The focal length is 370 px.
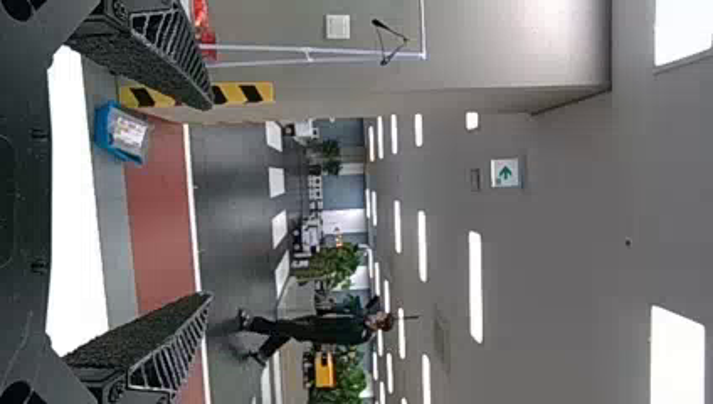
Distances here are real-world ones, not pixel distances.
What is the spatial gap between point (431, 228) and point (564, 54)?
4216 millimetres

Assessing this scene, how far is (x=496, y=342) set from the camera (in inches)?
148.41

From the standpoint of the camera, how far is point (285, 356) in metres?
6.68

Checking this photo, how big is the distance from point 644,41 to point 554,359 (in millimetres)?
2226

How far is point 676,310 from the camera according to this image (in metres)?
1.72

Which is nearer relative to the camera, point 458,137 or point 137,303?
point 137,303

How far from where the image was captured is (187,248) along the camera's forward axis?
2760mm

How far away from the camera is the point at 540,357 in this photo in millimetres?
2949

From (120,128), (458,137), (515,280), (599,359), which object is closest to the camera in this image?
(120,128)

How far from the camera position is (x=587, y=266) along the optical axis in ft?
7.66

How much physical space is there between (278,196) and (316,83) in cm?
560.8

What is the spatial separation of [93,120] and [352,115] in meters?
1.55

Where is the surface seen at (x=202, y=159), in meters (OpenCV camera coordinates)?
(-1.354, -0.364, 3.193)

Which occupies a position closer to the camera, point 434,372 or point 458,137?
point 458,137

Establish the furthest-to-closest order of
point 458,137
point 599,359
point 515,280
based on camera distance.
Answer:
point 458,137, point 515,280, point 599,359

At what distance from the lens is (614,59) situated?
2022 mm

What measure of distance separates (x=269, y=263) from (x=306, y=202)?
5.04 m

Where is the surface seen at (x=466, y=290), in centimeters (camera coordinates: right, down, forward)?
(138.5, 113.3, 458.3)

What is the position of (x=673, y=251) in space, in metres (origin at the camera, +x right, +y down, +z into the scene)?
(1.521, 0.246, 1.731)

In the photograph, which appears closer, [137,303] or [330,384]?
[137,303]

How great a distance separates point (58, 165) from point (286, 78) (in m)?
1.67

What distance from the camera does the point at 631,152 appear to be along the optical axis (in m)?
1.94

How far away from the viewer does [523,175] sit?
3047 mm
